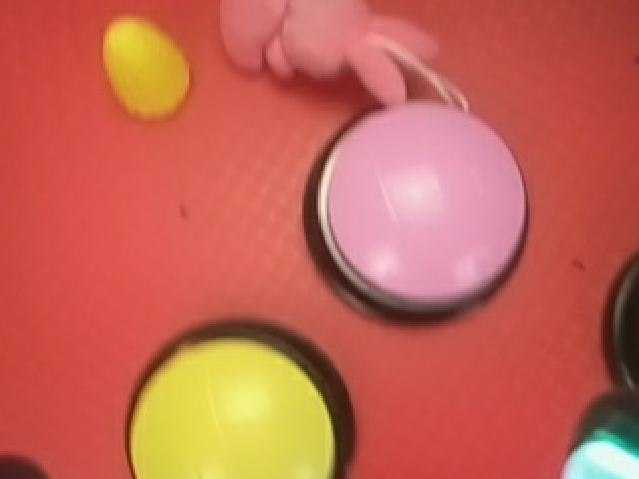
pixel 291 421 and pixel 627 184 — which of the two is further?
pixel 627 184

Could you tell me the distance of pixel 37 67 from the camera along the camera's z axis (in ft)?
0.924

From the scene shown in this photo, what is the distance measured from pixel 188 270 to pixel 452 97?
0.126 meters

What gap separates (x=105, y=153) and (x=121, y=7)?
0.065 meters

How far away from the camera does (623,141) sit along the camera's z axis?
0.910 ft

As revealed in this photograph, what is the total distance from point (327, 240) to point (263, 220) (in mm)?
37

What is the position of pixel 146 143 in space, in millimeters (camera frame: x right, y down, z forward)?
(-72, -40, 276)

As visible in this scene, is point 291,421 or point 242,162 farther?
point 242,162

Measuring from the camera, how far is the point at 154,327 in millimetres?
265

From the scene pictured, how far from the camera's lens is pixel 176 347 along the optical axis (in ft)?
0.814

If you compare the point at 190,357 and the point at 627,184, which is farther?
the point at 627,184

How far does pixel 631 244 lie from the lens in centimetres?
27.1

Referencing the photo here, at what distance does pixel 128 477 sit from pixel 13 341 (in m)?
0.072

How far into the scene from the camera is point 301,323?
0.265m

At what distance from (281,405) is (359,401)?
4.4 centimetres

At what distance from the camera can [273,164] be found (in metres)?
0.274

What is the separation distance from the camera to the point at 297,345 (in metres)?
0.253

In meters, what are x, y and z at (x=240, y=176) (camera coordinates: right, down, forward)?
(-0.032, -0.026, 0.274)

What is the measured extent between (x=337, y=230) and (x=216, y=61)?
0.094 m

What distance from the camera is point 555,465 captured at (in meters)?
0.258

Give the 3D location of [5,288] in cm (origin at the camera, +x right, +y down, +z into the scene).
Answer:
(-12.8, 2.0, 26.8)
